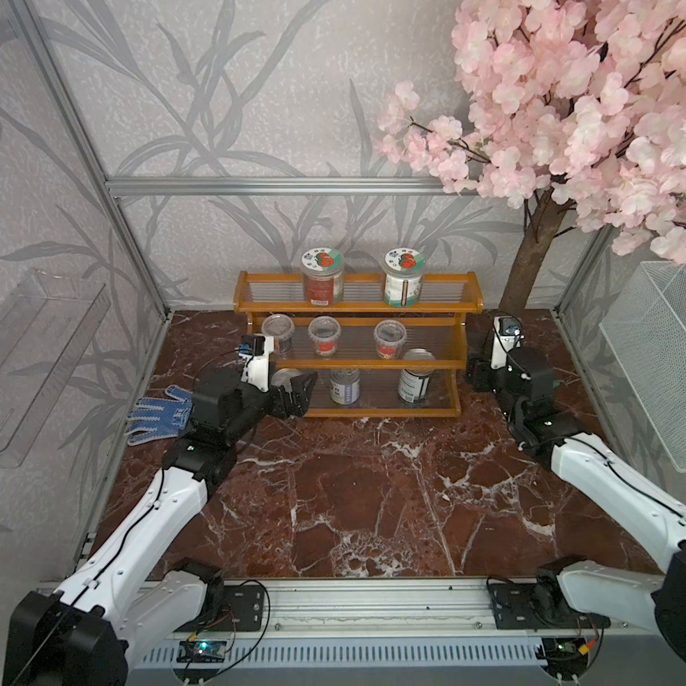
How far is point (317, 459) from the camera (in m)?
0.941
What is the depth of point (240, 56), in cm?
78.8
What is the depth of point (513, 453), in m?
0.953
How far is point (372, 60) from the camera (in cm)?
79.4
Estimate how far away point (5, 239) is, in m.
0.708
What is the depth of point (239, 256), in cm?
113.4
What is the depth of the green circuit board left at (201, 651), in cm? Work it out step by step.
Endpoints: (178, 651), (224, 651)
Real size ≈ 7.9 cm
Size in the image = 224 - 178 = 46 px
Focal length ≈ 420 px
Distance from the camera = focal length × real size / size in the image = 420 × 7.9 / 46 = 72.1 cm
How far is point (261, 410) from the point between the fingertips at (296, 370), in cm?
12.6
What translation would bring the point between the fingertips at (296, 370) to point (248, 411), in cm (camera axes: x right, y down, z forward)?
-6.2, 5.7, -12.0
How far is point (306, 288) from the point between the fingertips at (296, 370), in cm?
15.9
